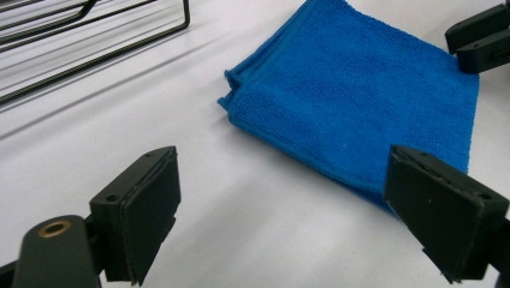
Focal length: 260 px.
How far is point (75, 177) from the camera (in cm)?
14.7
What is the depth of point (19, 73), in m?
0.18
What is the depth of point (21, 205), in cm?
13.7
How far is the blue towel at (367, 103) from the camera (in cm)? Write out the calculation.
Physical span: about 16.5 cm
Opposite edges: (262, 45), (467, 159)
Span in the image = sqrt((467 - 262)^2 + (159 - 45)^2) = 235 px
Depth = focal length * physical span / span in the image = 260 * 16.5 / 235 = 18.3 cm
